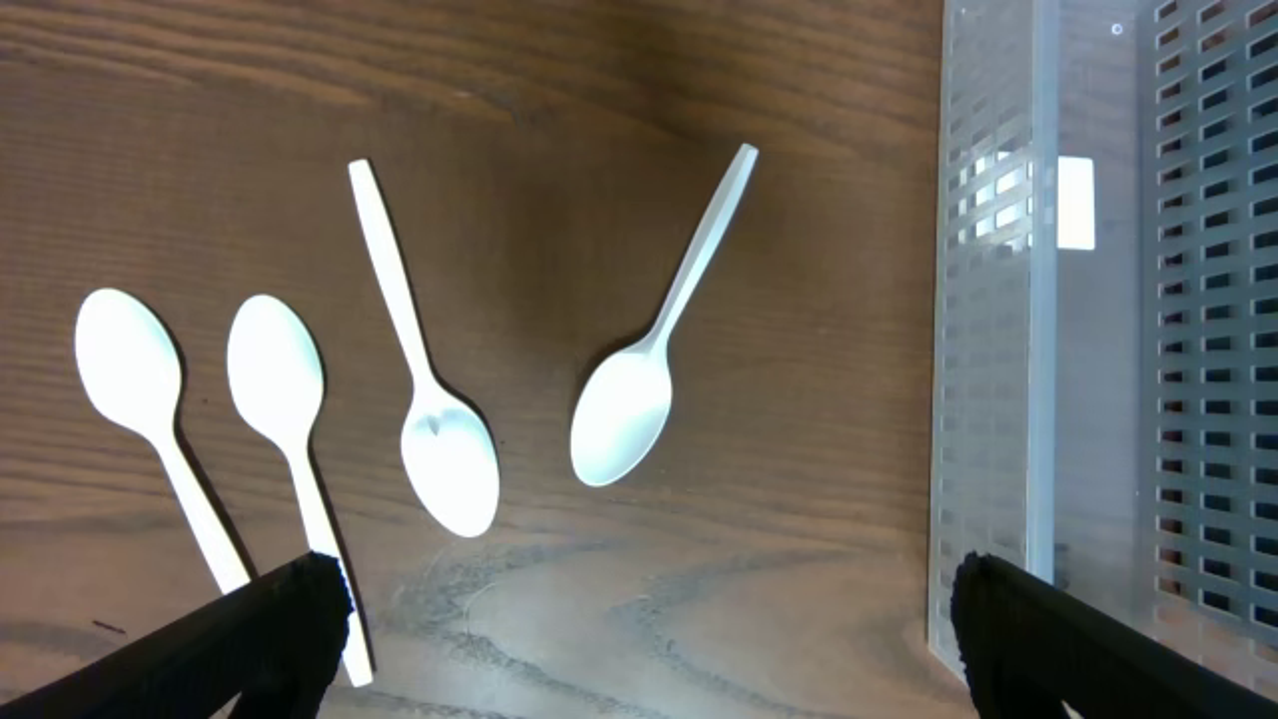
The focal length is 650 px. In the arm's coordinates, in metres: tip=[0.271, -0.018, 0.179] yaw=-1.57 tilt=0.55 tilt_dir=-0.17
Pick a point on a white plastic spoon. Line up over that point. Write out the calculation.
White plastic spoon: pixel (126, 352)
Where the gripper would land: (594, 474)
Error right in the image ~ -0.197 m
Error up in the image ~ 0.049 m
Image right, in the arm's axes = (cos(yaw), sin(yaw)) = (cos(-1.57), sin(-1.57)) = (0.001, -1.000)
Image up, in the arm's axes = (-sin(yaw), cos(yaw)) = (1.000, 0.001)
Move = error right * image right + error up * image up = -0.197 * (0.001, -1.000) + 0.049 * (1.000, 0.001) = (0.049, 0.197) m
Goal = tip + move = (0.271, -0.018) + (0.049, 0.197) = (0.320, 0.179) m
Distance to move = sqrt(0.049**2 + 0.197**2) = 0.203 m
Lined up already (within 0.02 m)? 0.203 >= 0.02, so no
